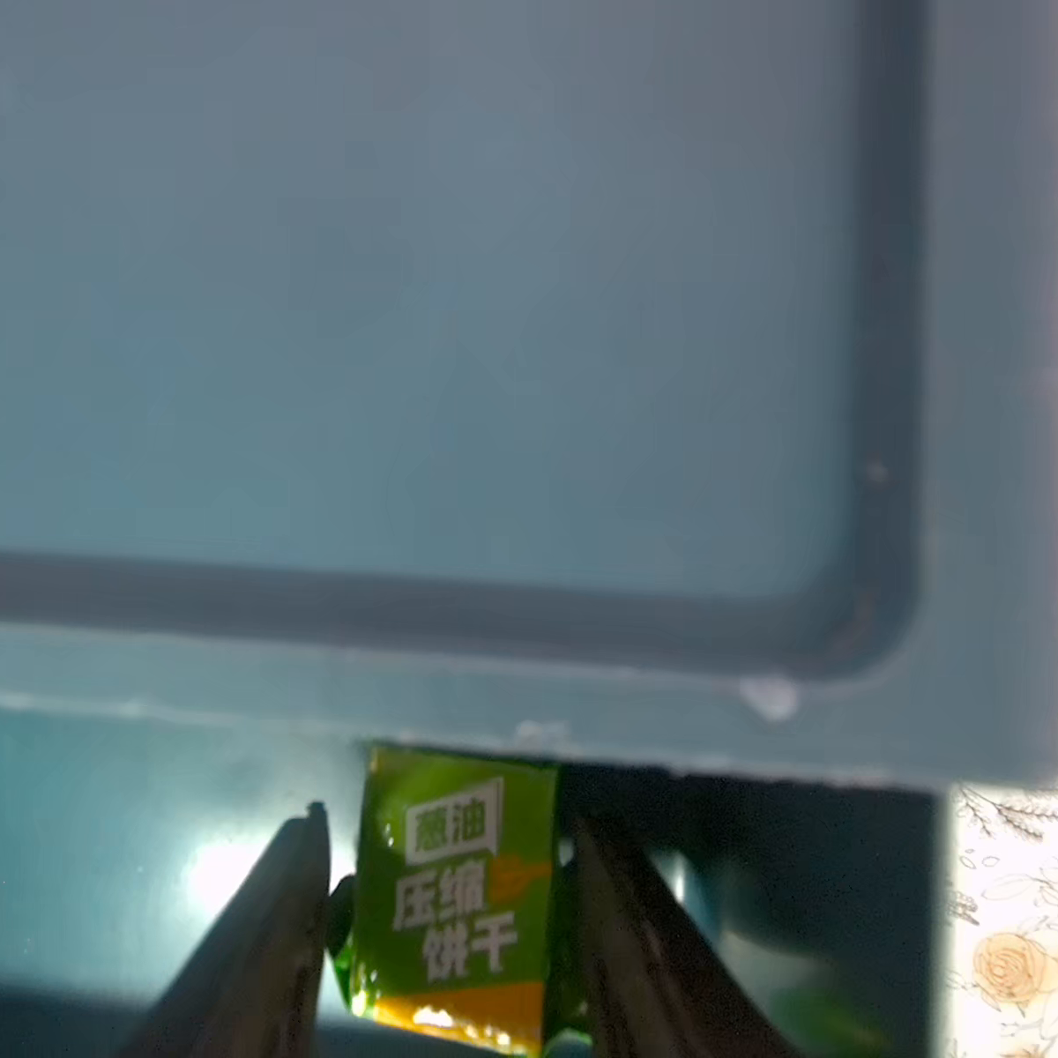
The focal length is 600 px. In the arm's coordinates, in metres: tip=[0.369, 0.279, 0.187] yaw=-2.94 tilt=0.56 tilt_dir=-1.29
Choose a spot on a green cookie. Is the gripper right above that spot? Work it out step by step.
Green cookie: at (453, 890)
Going straight down, the gripper lands at: (449, 858)
Error right in the picture ≈ 0.001 m
Error up in the picture ≈ 0.001 m
Picture right, in the arm's axes = (cos(yaw), sin(yaw)) = (cos(-2.94), sin(-2.94)) = (-0.980, -0.200)
Picture up, in the arm's axes = (-sin(yaw), cos(yaw)) = (0.200, -0.980)
Move = error right × picture right + error up × picture up = 0.001 × (-0.980, -0.200) + 0.001 × (0.200, -0.980) = (-0.001, -0.001) m
New position = tip + move = (0.369, 0.279) + (-0.001, -0.001) = (0.368, 0.278) m
Length of the move = √((-0.001)² + (-0.001)²) = 0.001 m
Lined up (within 0.02 m)? 0.001 < 0.02, so yes
